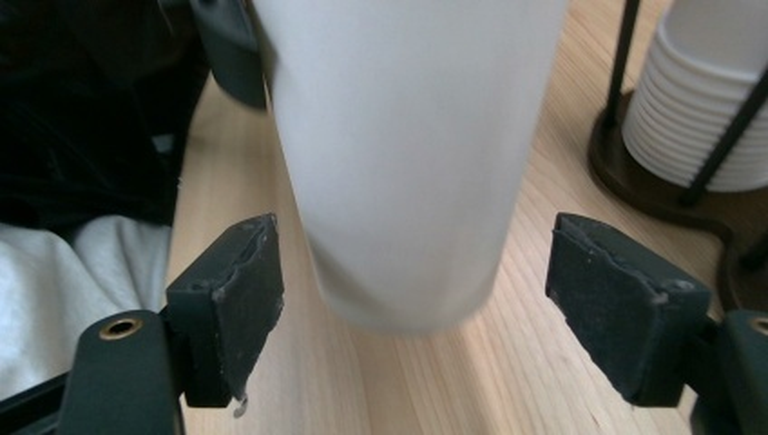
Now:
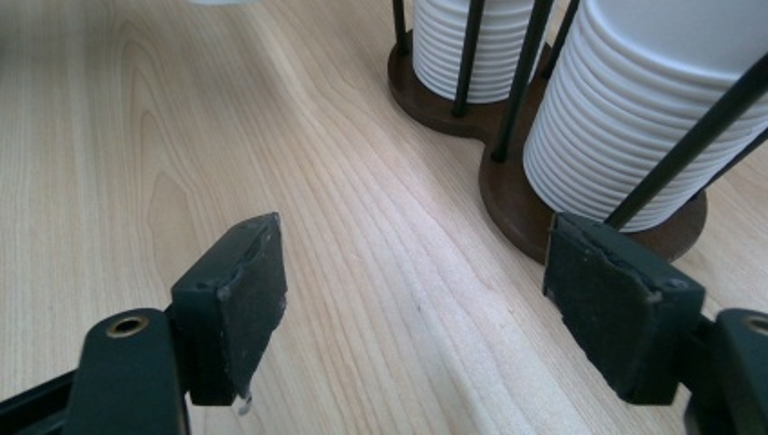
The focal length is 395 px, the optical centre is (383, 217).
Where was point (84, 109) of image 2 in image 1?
[286, 164]
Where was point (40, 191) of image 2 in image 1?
hidden
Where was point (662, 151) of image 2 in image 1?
out of view
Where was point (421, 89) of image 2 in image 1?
[635, 168]
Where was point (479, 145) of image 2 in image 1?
[714, 242]
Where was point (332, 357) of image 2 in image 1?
out of view
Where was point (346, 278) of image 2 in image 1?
[549, 383]
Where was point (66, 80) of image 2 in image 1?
[272, 136]
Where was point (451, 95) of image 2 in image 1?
[678, 178]
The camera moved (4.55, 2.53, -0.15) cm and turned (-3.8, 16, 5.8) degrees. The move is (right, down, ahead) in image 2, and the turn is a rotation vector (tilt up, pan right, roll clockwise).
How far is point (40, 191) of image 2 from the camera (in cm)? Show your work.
Match in image 1: hidden, so can't triangulate
Depth by eye ≈ 22.6 cm
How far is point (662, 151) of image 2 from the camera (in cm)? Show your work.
Match in image 1: out of view, so can't triangulate
Depth by eye ≈ 13.6 cm
